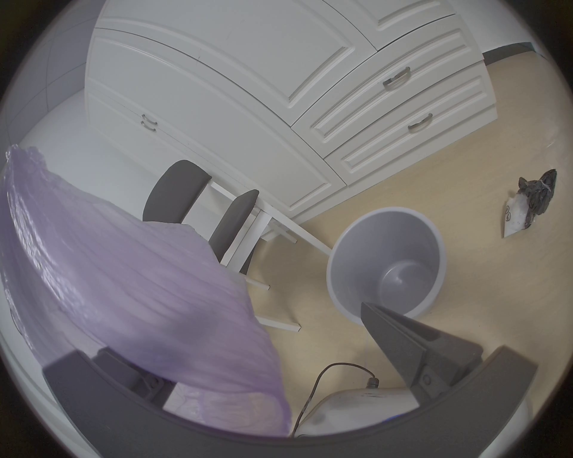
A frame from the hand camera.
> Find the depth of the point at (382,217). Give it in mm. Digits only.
297
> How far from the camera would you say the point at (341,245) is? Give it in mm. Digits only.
344
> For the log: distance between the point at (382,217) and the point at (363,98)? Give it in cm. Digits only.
41.1
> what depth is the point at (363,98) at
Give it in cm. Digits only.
37.5
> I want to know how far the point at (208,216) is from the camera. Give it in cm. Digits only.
104.1
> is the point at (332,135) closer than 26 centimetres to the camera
no
